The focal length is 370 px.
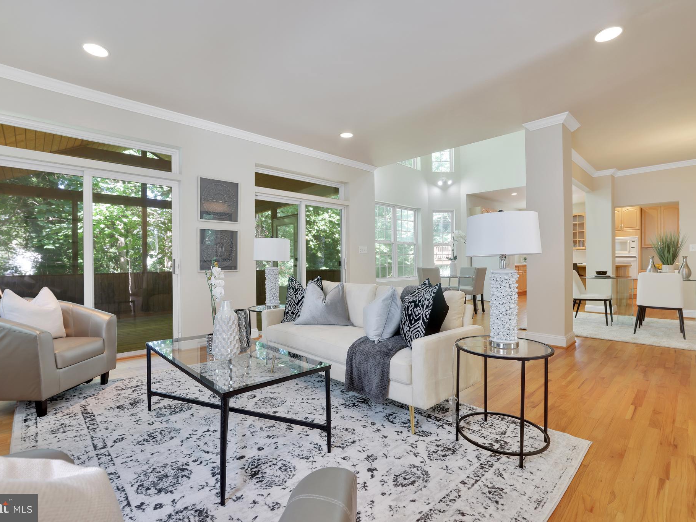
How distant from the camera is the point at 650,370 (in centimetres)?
343

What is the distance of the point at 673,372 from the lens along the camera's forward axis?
3.36 m

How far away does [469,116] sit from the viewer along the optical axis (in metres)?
4.14

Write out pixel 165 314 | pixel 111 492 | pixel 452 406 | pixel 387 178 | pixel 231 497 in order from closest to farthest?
pixel 111 492 → pixel 231 497 → pixel 452 406 → pixel 165 314 → pixel 387 178

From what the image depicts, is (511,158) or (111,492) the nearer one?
(111,492)

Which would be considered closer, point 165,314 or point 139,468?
point 139,468

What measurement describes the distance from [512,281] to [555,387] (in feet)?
4.66

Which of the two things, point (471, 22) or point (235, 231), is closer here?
point (471, 22)

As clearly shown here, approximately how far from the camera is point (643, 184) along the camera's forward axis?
6.73 metres

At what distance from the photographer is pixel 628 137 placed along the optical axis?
498cm

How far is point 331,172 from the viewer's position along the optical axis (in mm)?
5751

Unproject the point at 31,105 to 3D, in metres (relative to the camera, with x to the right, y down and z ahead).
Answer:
(-2.80, -1.38, 3.21)

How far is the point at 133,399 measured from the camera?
106 inches

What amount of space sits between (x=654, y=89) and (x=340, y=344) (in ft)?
12.7

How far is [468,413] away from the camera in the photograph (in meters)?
2.44

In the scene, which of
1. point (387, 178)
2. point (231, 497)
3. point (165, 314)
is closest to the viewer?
point (231, 497)

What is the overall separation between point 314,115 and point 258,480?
361 cm

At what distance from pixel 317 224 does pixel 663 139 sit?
16.5ft

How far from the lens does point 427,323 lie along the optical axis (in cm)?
237

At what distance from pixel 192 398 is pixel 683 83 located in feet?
16.5

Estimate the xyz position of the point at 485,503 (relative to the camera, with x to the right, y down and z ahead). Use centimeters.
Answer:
(59, 103, 156)

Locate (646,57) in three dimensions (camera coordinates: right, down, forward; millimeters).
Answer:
(2412, -1647, 2982)

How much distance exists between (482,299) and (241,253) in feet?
15.7
